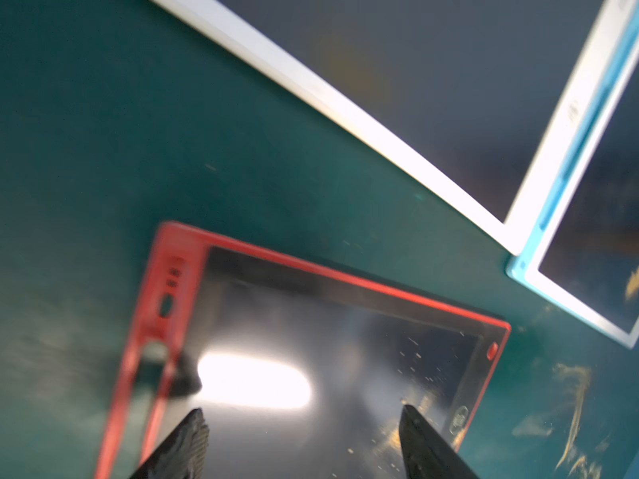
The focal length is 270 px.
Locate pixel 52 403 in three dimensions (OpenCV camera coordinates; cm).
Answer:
(-8.9, 5.1, 8.0)

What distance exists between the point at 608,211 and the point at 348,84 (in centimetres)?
23.7

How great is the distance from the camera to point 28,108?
0.07 m

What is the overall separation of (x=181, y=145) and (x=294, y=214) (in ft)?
0.15

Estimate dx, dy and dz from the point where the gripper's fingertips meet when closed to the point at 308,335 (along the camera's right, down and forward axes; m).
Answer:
(0.001, -0.015, 0.028)

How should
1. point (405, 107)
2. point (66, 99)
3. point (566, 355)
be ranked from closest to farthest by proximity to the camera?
point (66, 99) < point (405, 107) < point (566, 355)

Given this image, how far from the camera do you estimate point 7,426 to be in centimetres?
7.5

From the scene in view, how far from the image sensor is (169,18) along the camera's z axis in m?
0.08

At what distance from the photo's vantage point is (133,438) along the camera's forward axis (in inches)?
3.70

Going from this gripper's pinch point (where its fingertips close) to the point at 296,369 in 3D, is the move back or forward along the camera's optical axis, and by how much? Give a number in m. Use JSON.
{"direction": "forward", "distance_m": 0.029}

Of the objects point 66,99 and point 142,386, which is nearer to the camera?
point 66,99

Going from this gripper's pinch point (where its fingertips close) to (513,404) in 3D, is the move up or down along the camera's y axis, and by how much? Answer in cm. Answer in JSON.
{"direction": "down", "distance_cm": 7.3}

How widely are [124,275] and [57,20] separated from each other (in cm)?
6.5

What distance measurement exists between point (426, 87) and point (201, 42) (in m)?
0.09

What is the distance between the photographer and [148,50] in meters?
0.07

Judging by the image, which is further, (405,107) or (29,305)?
(405,107)

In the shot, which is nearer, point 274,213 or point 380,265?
point 274,213

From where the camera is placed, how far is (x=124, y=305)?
0.08 meters

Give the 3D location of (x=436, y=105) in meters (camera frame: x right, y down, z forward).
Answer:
(0.050, -0.054, 0.124)

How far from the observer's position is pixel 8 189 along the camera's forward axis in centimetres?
6.7

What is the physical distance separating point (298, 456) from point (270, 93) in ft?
0.52

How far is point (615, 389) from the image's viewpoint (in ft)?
1.11

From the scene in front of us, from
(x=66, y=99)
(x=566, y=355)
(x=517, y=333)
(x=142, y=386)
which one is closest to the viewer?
(x=66, y=99)

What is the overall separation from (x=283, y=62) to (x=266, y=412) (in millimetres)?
133

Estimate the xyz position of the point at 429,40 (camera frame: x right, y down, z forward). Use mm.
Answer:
(43, -75, 115)

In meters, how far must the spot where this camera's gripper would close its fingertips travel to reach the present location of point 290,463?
0.07

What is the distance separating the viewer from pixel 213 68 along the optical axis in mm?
83
